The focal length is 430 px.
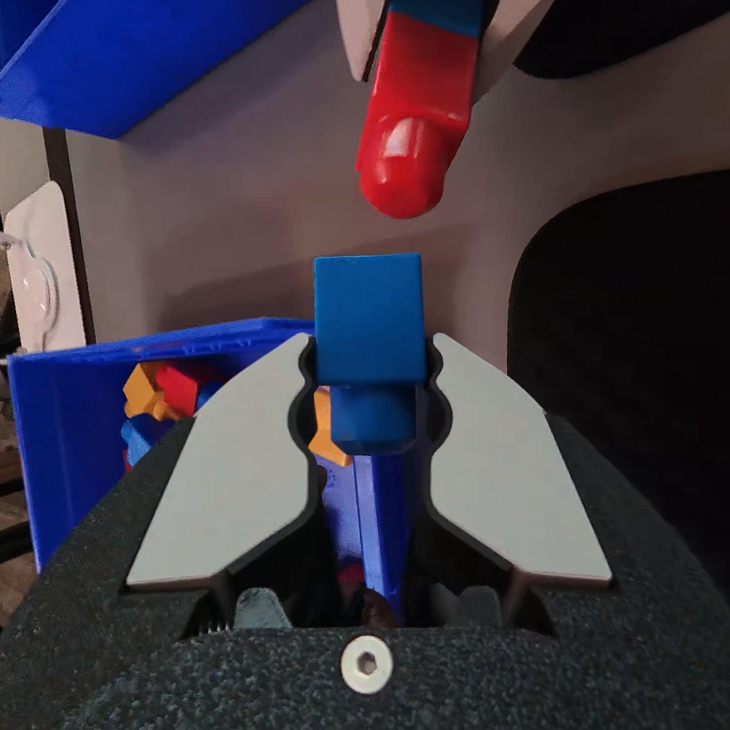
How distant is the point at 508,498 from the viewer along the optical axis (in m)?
0.07

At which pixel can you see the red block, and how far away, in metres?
(415,90), 0.129 metres

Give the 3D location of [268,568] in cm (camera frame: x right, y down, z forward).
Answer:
(-1.5, 3.2, 6.7)

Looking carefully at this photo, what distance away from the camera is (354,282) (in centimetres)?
12.4

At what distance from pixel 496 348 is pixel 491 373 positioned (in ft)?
0.42

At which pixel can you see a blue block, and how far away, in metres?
[368, 315], 0.122 metres

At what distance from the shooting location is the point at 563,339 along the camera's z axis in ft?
0.63

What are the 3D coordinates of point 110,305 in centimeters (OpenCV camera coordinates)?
(-25.5, -5.9, 43.3)

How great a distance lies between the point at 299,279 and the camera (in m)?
0.30

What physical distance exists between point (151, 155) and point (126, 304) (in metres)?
0.14

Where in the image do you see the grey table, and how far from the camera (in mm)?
[217, 216], 335 mm

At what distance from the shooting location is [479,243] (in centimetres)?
22.7

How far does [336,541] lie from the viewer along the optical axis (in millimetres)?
298

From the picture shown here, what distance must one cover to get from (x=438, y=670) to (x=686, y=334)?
17.4 centimetres

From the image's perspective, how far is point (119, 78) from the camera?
307mm

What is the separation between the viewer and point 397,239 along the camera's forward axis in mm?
253
